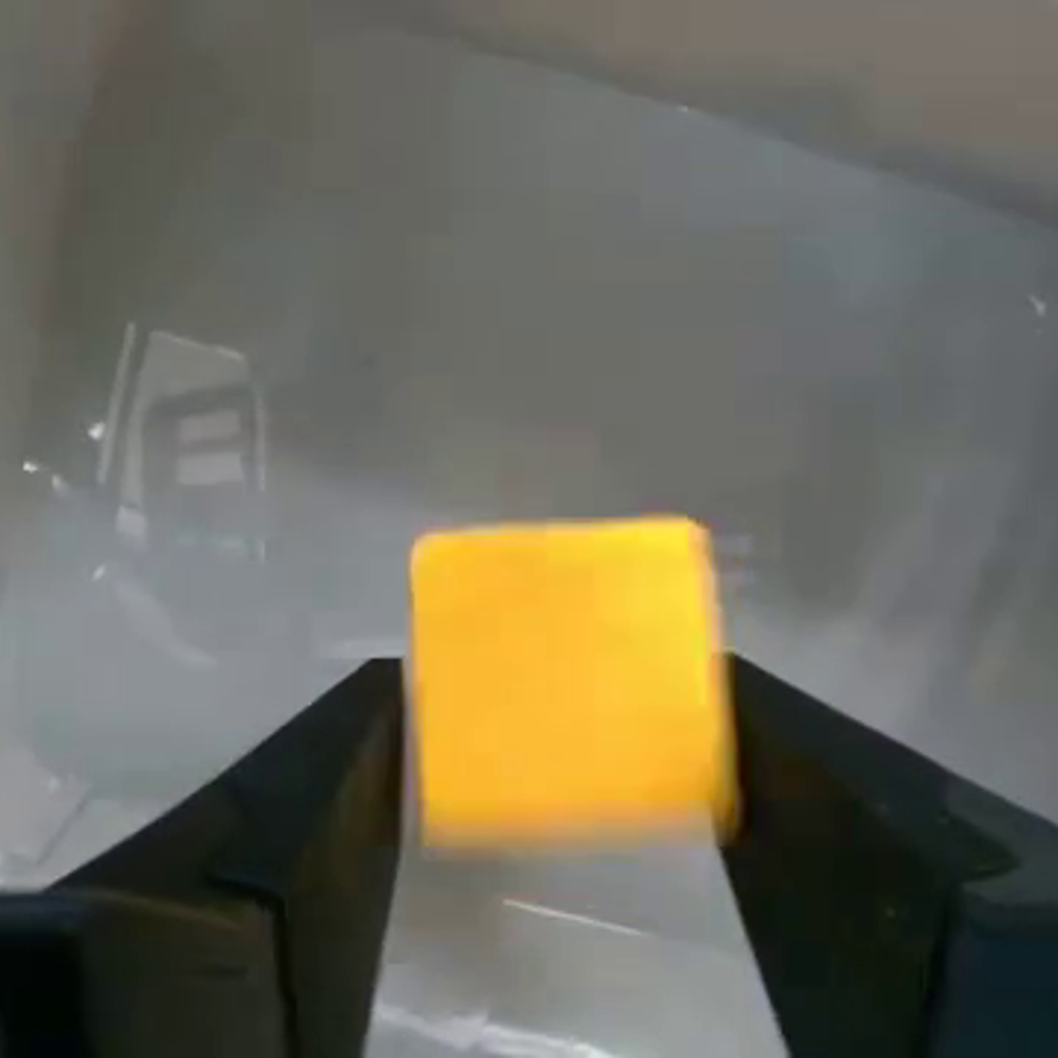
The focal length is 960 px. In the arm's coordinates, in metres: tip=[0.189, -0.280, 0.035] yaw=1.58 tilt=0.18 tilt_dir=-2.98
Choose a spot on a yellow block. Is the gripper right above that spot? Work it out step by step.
Yellow block: pixel (568, 674)
Where the gripper would land: (564, 693)
Offset right in the image ≈ -0.002 m
Offset up in the image ≈ 0.010 m
Image right, in the arm's axes = (cos(yaw), sin(yaw)) = (cos(1.58), sin(1.58)) = (-0.009, 1.000)
Image up, in the arm's axes = (-sin(yaw), cos(yaw)) = (-1.000, -0.009)
Move = offset right * image right + offset up * image up = -0.002 * (-0.009, 1.000) + 0.010 * (-1.000, -0.009) = (-0.010, -0.002) m
Target = tip + move = (0.189, -0.280) + (-0.010, -0.002) = (0.179, -0.282) m
Distance to move = sqrt((-0.010)^2 + (-0.002)^2) = 0.010 m
Lined up (within 0.02 m)? 0.010 < 0.02, so yes
